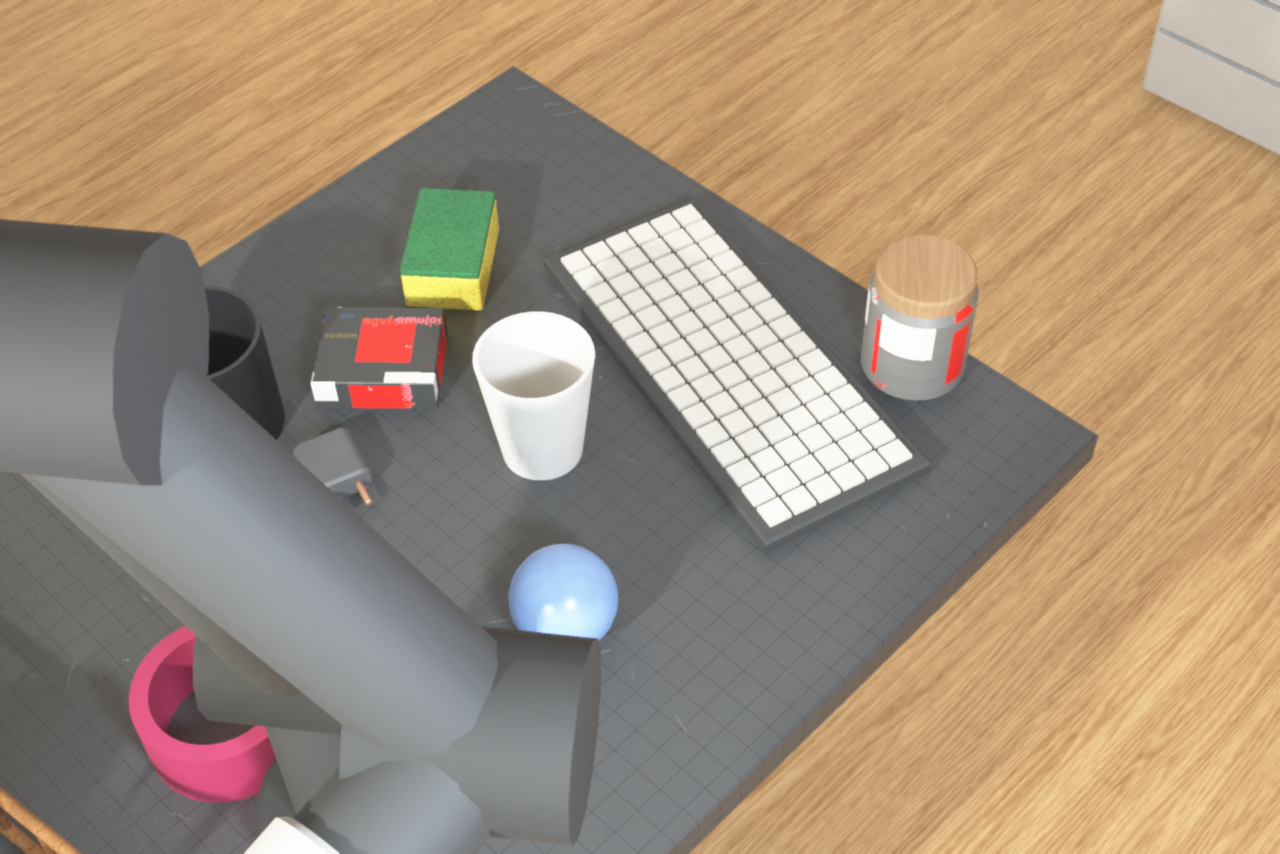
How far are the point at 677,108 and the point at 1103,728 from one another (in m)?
1.078

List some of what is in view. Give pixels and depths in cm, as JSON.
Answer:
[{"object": "sponge", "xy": [450, 249], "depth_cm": 125.6}, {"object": "charger", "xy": [337, 463], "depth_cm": 115.3}]

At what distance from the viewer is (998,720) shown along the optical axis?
1.812m

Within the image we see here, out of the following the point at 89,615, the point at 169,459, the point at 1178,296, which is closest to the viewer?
the point at 169,459

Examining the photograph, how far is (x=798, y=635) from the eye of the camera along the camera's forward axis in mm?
1086

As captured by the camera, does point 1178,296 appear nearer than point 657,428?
No

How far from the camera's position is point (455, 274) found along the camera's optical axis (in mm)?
1241

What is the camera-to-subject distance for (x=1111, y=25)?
2.545 meters

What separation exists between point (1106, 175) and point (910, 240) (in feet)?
4.166

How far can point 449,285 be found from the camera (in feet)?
4.100

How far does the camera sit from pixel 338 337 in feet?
3.997

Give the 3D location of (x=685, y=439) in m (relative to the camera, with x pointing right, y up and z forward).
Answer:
(0.030, -0.008, 1.172)

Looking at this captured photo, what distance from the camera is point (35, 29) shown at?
101.78 inches

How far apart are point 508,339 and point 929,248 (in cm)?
28.6

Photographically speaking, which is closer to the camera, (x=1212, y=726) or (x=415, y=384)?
(x=415, y=384)

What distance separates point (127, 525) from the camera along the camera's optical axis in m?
0.551

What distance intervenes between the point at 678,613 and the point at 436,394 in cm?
24.0

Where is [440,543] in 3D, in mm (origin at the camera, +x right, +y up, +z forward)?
(-130, -76, 1136)
